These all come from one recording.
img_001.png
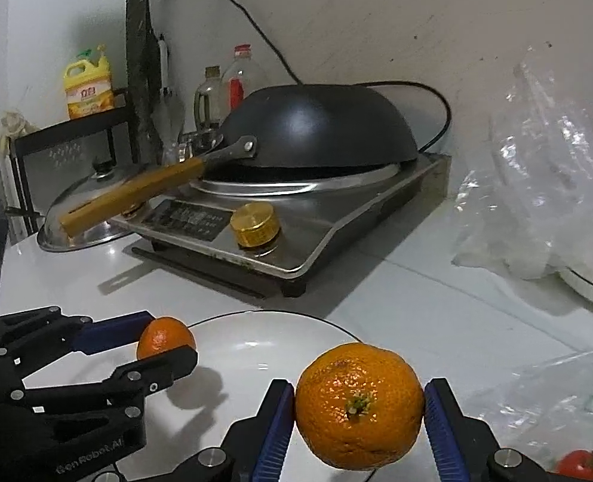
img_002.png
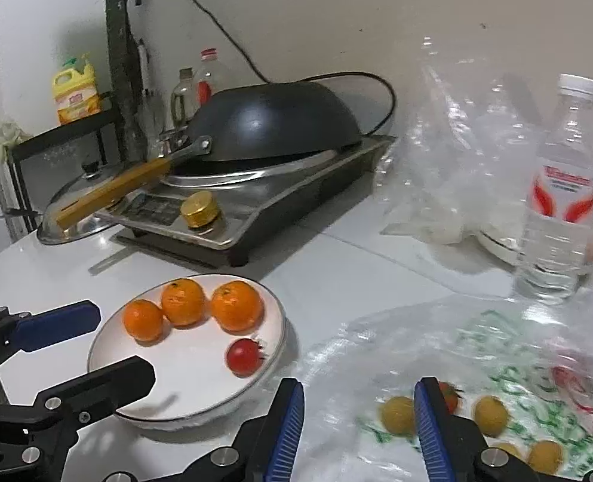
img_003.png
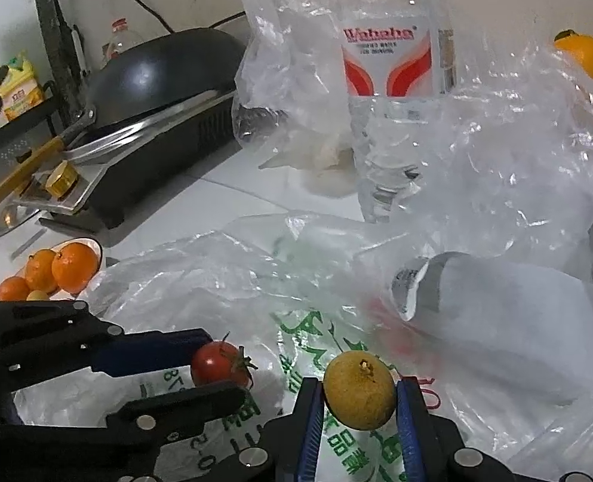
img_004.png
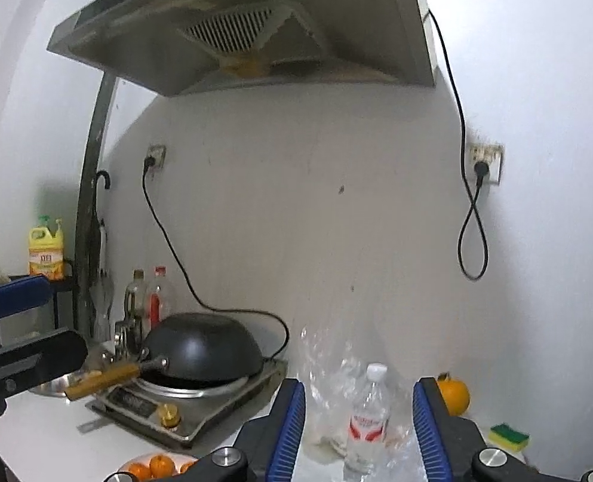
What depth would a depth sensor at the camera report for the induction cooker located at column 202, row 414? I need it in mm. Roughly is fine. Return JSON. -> {"value_mm": 601}
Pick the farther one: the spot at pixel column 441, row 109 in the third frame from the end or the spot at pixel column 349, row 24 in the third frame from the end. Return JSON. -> {"value": "spot at pixel column 349, row 24 in the third frame from the end"}
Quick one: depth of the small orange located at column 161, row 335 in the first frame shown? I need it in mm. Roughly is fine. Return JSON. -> {"value_mm": 200}
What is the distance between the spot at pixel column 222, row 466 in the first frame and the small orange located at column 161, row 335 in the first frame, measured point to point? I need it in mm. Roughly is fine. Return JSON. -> {"value_mm": 144}
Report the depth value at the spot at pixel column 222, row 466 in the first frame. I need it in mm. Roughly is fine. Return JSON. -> {"value_mm": 71}
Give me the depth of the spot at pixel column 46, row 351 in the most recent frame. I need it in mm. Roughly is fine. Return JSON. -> {"value_mm": 115}
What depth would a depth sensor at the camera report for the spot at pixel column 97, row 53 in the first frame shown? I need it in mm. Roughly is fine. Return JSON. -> {"value_mm": 844}
